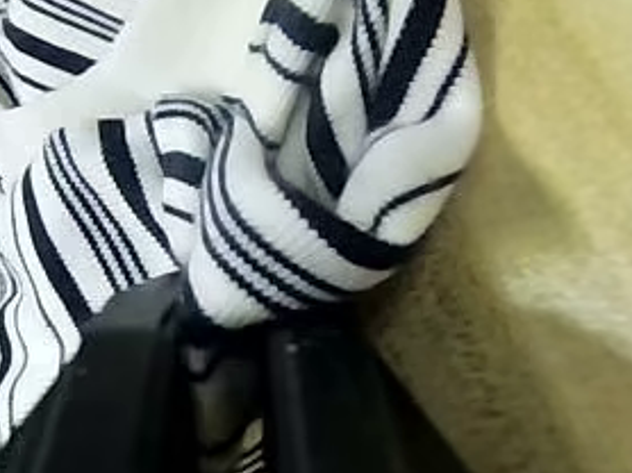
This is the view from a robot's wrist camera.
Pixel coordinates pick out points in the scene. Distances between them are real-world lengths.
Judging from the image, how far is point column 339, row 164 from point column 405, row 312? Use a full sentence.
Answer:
The distance from point column 339, row 164 to point column 405, row 312 is 2.0 centimeters.
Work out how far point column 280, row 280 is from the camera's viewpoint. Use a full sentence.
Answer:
Judging by eye, point column 280, row 280 is 7.3 centimeters from the camera.
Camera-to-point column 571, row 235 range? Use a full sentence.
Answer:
Point column 571, row 235 lies at roughly 7.7 centimeters from the camera.
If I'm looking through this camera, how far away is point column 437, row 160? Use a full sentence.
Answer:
Measured from the camera, point column 437, row 160 is 7.7 centimeters away.
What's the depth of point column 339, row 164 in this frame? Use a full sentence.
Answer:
The camera sees point column 339, row 164 at a depth of 7.8 centimeters.
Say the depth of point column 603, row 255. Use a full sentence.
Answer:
Measured from the camera, point column 603, row 255 is 7.6 centimeters away.
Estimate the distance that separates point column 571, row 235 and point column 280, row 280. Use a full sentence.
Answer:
The direct distance between point column 571, row 235 and point column 280, row 280 works out to 3.2 centimeters.
